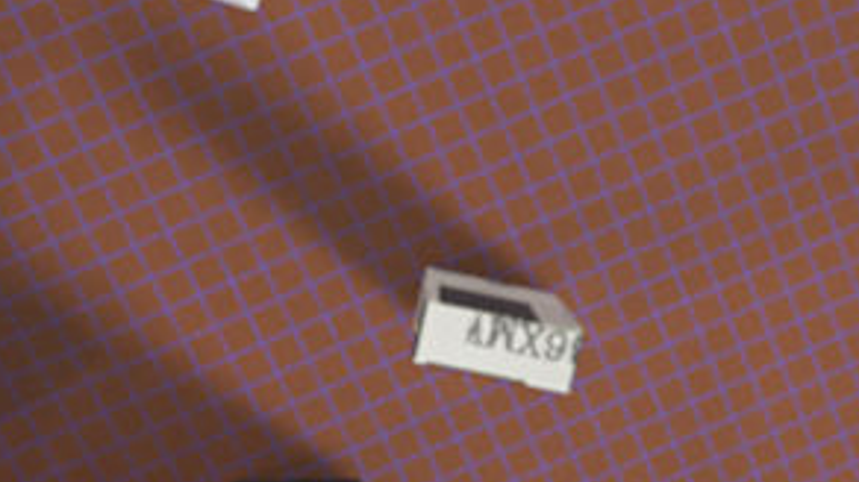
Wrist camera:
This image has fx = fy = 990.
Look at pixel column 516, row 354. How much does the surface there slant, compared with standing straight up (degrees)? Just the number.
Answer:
90
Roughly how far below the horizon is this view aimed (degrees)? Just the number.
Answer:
85
